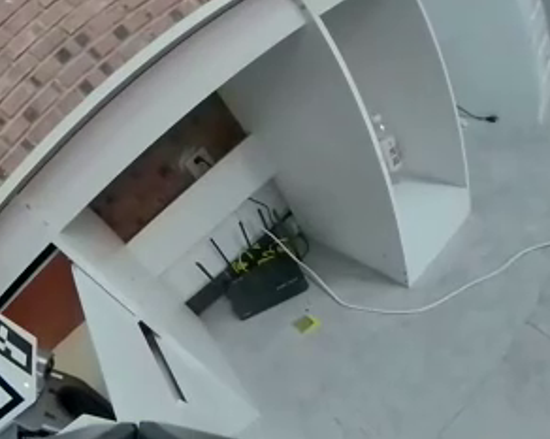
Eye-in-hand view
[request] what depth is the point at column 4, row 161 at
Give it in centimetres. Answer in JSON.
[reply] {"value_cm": 60.5}
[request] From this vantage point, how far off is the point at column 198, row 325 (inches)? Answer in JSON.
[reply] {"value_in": 35.0}
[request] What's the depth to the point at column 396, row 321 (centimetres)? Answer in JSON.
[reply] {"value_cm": 75.8}
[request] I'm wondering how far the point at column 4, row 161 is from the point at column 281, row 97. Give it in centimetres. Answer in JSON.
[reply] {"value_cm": 79.1}
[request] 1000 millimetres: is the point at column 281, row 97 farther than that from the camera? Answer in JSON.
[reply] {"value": false}
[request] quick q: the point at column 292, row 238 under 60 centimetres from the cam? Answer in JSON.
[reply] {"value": false}
